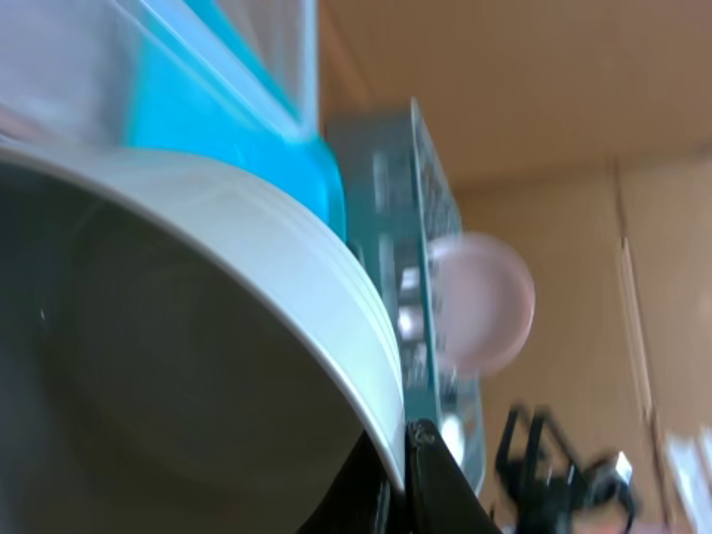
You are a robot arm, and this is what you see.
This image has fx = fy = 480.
Distance of the spot at pixel x=92, y=236 from the lens? I need it in centimetres.
11.8 cm
Camera distance of the spot at pixel x=266, y=470? I need it in centimetres.
14.0 cm
Would the spot at pixel x=430, y=380 be more than 30 cm from the camera in this shot?
yes
quick check: the spot at pixel x=9, y=74 or the spot at pixel x=579, y=183 closer to cam?
the spot at pixel x=9, y=74
Under 200 cm from the camera, the spot at pixel x=447, y=129?
yes
I'm wondering how far the spot at pixel x=430, y=380 is from the spot at pixel x=92, y=236. I need it in centimetres.
40.0 cm
How much distance separates the camera from the spot at pixel x=494, y=399? I need it in centimetres.
105.8 cm
The spot at pixel x=9, y=74 is how far from the spot at pixel x=494, y=399? I need it in centimetres.
103.9 cm
